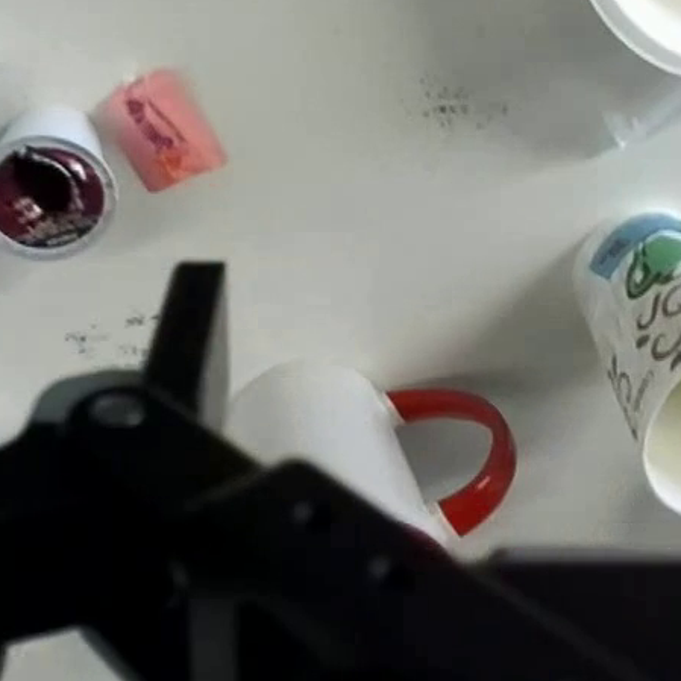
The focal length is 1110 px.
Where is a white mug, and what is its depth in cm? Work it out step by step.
Pixel: (310, 413)
Edge pixels: (260, 377), (505, 491)
Apparent size = √((505 − 260)² + (491 − 377)²) = 270 px
Physical size ≈ 11.5 cm
Depth = focal length × physical size / apparent size = 1110 × 11.5 / 270 = 47.3 cm
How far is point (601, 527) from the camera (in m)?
0.55
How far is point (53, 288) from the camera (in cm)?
45.3
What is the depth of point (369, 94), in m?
0.43
